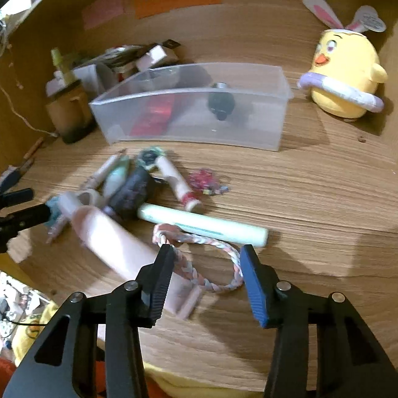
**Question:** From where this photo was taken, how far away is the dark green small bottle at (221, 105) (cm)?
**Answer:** around 18.0 centimetres

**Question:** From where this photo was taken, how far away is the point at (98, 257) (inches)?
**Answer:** around 5.9 inches

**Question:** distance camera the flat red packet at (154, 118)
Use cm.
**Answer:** around 21.8 centimetres

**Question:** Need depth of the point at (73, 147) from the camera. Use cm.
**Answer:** around 30.2 centimetres

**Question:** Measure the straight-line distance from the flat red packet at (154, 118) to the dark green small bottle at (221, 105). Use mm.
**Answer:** around 88 millimetres

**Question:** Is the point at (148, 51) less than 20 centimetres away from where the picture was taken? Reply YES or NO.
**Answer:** NO

